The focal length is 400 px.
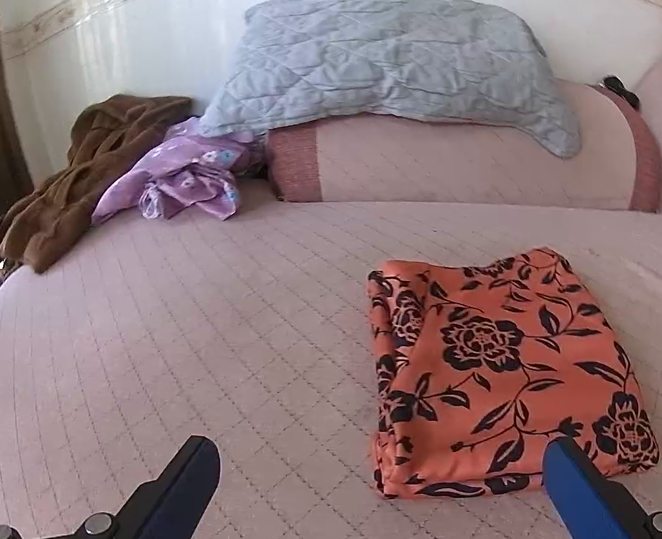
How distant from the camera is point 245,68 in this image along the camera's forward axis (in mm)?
581

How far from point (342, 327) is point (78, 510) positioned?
32.5 cm

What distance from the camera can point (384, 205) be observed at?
25.28 inches

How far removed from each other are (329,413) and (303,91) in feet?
1.565

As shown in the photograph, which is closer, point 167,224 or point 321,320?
point 321,320

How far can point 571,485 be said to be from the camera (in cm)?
7.8

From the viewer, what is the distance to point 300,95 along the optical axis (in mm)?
580

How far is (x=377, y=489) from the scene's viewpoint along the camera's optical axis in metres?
0.256

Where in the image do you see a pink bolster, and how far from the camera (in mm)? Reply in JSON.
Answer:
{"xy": [458, 160], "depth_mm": 641}

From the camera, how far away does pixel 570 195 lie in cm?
63.8

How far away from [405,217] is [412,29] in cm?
32.2

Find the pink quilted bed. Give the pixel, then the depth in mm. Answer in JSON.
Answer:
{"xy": [187, 348], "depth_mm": 411}

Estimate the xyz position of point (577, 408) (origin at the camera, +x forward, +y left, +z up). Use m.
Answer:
(0.242, -0.184, -0.100)

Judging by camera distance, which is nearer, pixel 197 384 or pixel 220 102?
pixel 197 384

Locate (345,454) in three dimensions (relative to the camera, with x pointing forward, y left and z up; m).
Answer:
(0.287, -0.009, -0.144)

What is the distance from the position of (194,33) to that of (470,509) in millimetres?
1046

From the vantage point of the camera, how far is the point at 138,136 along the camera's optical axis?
73.6 centimetres

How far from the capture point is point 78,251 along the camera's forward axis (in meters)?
0.615

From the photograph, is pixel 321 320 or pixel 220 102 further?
pixel 220 102
